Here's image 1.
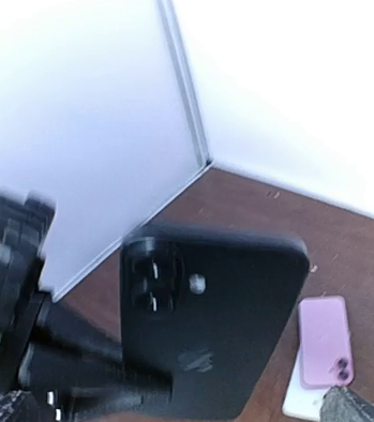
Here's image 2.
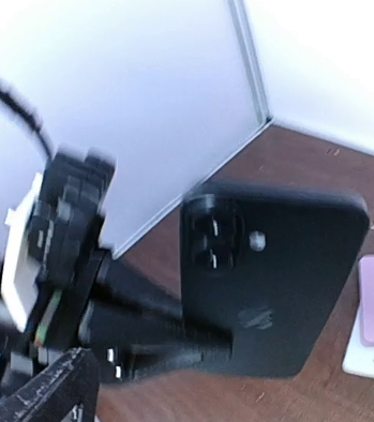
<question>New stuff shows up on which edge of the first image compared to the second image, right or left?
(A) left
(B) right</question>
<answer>B</answer>
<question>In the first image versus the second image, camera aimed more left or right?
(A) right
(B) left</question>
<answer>A</answer>
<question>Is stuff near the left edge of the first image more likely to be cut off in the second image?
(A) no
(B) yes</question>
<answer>A</answer>
